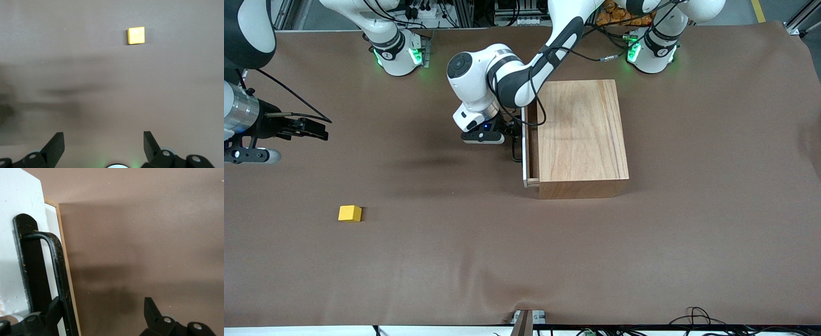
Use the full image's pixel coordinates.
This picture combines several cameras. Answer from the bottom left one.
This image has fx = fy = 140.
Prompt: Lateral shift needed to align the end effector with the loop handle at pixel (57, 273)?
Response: left by 44 mm

